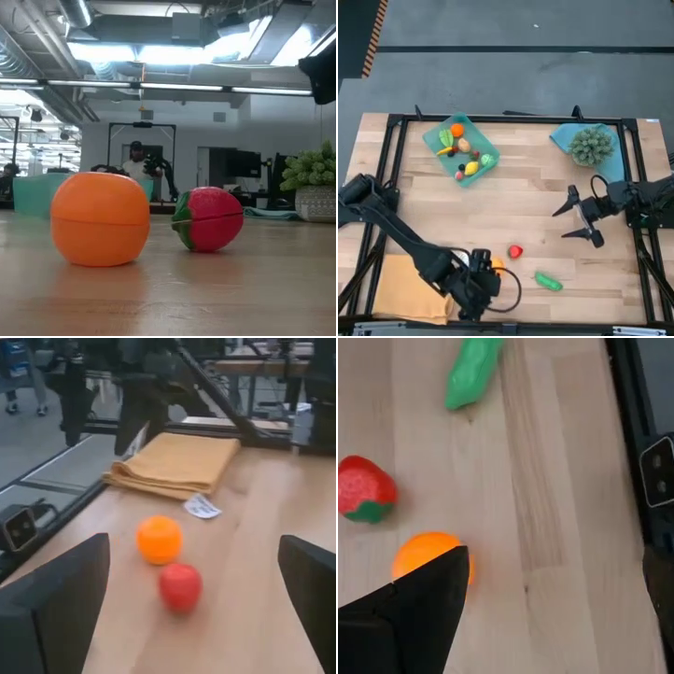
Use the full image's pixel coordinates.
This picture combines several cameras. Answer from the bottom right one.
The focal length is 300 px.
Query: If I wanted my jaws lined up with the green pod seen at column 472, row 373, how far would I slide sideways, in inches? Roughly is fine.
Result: 2 inches left.
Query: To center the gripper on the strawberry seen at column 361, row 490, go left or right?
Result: Left.
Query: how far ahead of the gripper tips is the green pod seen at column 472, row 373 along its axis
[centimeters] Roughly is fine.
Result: ~16 centimeters.
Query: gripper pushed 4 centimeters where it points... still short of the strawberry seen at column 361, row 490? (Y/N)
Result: Y.
